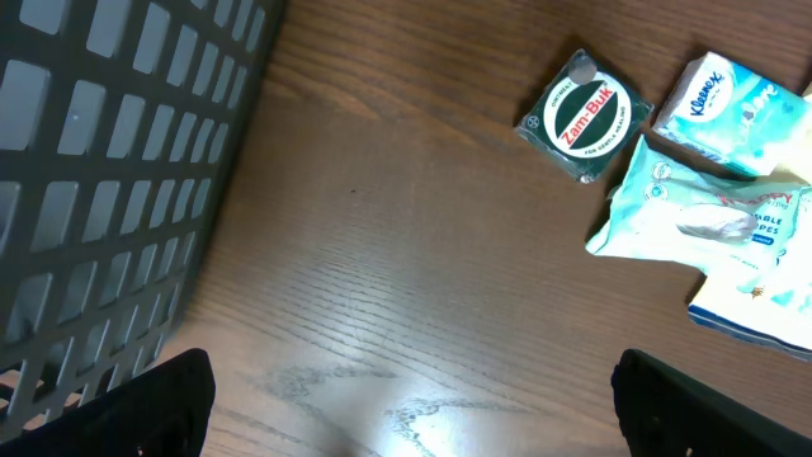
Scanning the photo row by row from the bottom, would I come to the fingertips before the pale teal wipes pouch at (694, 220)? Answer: yes
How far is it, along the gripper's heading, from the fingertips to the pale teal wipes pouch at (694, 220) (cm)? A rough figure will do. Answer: 16
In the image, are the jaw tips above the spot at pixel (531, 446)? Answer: yes
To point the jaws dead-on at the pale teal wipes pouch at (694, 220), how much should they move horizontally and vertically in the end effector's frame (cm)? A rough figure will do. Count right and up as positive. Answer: [18, -4]
